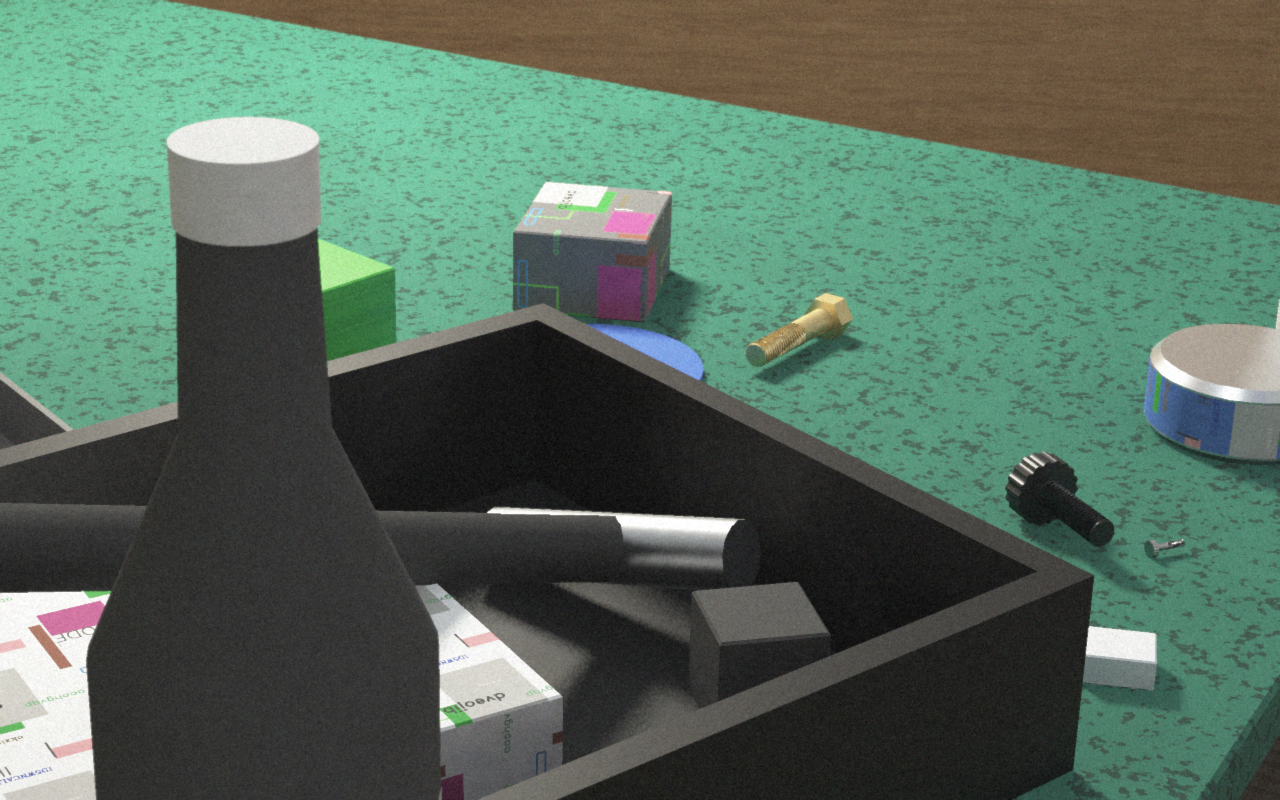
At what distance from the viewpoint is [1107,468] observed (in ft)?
3.54

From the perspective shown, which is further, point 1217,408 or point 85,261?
point 85,261

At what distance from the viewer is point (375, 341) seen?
1125 mm

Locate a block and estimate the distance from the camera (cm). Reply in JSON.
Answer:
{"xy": [1120, 658], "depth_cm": 90.3}

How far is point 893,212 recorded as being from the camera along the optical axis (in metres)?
1.38

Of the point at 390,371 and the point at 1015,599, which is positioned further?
the point at 390,371

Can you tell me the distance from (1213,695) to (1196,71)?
8.712 ft

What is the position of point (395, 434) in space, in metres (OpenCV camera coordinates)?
(-0.097, 0.014, 0.991)

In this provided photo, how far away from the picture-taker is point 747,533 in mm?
909

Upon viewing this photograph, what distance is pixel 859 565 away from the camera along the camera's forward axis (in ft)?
2.94

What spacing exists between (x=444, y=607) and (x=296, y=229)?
34.5 centimetres

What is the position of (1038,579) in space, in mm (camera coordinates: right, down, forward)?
(131, 59, 821)

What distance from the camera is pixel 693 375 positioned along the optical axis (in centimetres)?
115.1

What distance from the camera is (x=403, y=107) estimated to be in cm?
153.2

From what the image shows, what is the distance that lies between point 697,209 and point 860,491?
0.51 metres

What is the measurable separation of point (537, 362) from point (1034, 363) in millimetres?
278

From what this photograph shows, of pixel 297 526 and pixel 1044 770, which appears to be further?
pixel 1044 770

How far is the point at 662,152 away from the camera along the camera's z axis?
1463mm
